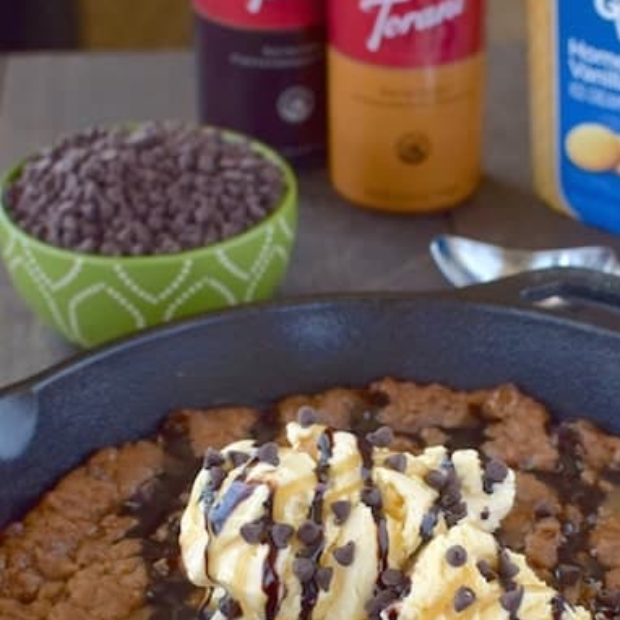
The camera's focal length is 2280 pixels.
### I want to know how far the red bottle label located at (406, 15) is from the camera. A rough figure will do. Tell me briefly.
Roughly 93 centimetres from the viewpoint.

